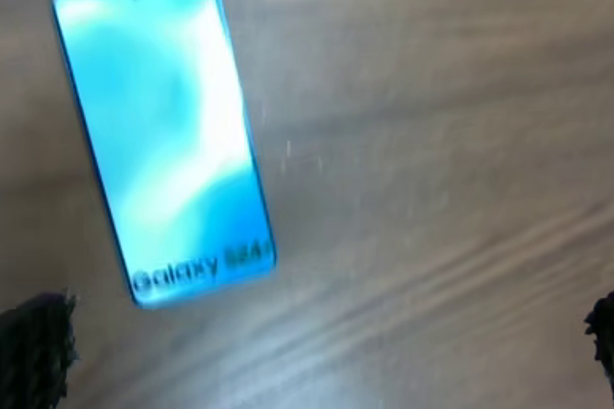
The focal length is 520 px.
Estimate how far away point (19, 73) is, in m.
0.24
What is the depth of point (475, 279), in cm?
31.2
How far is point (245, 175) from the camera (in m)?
0.26
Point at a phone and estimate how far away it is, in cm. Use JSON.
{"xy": [165, 130], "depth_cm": 24.7}
